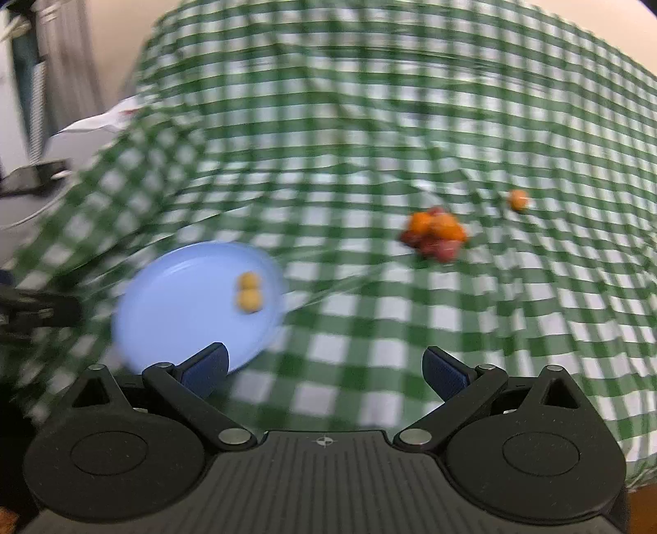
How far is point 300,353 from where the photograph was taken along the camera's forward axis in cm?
29.5

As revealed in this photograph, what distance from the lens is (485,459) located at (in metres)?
0.045

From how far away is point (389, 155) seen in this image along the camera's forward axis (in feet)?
1.795

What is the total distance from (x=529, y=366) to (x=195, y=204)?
53.5 centimetres

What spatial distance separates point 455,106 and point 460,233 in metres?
0.331

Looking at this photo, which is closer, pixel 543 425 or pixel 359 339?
pixel 543 425

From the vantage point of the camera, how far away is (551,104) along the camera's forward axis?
1.517ft

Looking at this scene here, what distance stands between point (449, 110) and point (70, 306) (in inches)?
26.13

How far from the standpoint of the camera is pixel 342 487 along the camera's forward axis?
43 millimetres

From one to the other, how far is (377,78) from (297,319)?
0.503 m

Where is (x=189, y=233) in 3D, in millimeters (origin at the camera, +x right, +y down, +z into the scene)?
(-204, -61, 424)

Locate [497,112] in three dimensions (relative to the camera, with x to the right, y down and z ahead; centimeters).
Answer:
(36.1, -34.0, 50.6)

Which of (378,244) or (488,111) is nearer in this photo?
(378,244)

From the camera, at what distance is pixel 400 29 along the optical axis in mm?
456

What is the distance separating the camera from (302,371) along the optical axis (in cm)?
28.0

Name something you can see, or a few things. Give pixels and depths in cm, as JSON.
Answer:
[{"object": "plate", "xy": [177, 304], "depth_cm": 33.0}]

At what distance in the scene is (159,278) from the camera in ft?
1.138

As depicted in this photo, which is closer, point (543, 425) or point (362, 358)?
point (543, 425)
